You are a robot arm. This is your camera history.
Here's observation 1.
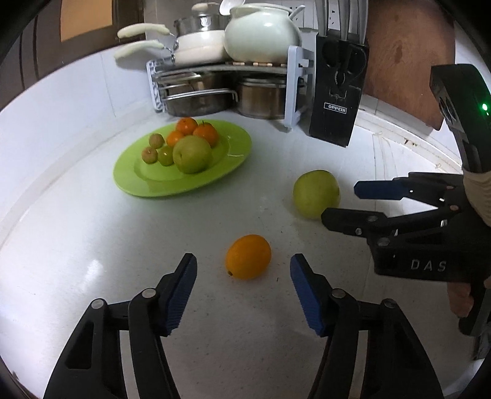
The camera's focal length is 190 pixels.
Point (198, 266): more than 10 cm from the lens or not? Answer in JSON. {"estimate": true}
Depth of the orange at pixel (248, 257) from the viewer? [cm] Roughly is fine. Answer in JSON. {"estimate_cm": 13}
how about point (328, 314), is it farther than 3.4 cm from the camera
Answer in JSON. {"estimate": true}
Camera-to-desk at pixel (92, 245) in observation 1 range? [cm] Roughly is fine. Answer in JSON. {"estimate_cm": 17}
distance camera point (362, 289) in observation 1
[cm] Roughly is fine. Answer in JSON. {"estimate_cm": 13}
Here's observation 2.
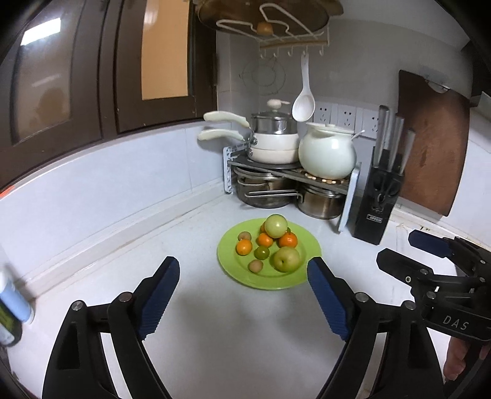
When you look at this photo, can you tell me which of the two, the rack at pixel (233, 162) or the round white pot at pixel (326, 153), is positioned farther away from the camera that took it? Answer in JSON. {"estimate": "rack"}
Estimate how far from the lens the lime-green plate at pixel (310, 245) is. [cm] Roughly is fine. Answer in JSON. {"estimate_cm": 40}
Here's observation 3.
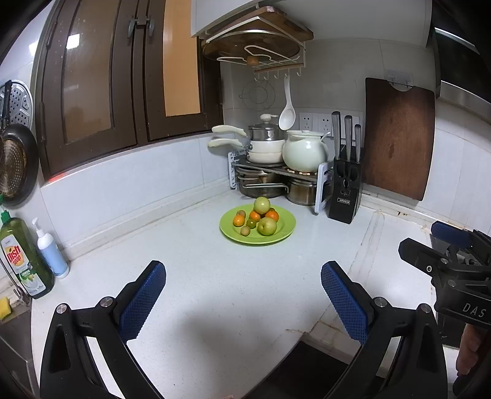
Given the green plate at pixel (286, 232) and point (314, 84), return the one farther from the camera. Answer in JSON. {"estimate": "point (314, 84)"}
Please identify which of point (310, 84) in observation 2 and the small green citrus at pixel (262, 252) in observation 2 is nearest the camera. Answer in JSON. {"estimate": "small green citrus at pixel (262, 252) in observation 2"}
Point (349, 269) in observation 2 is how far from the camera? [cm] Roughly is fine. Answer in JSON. {"estimate_cm": 34}
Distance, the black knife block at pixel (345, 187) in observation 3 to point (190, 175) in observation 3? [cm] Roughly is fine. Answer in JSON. {"estimate_cm": 54}
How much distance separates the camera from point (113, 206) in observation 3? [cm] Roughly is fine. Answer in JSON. {"estimate_cm": 50}
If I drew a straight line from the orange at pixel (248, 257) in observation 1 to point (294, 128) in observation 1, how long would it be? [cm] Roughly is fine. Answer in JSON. {"estimate_cm": 31}
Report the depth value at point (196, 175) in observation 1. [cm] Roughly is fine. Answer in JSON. {"estimate_cm": 23}
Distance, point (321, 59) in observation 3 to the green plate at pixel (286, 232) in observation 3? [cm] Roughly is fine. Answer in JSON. {"estimate_cm": 66}
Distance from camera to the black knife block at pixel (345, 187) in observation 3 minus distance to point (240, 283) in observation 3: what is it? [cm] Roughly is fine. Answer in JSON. {"estimate_cm": 14}
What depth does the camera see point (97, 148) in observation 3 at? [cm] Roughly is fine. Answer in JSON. {"estimate_cm": 45}
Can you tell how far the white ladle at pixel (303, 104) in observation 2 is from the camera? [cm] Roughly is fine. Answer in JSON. {"estimate_cm": 46}
